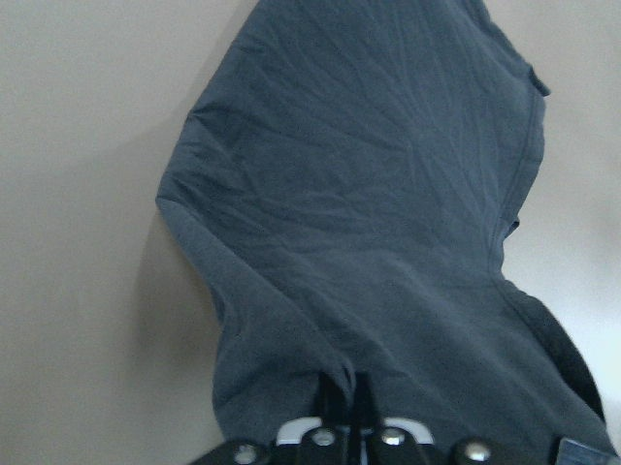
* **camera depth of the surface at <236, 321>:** 177 mm
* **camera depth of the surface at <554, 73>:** 503 mm
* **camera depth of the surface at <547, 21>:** 511 mm
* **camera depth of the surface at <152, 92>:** 225 mm
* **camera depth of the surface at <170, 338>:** 205 mm
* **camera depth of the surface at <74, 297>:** 188 mm
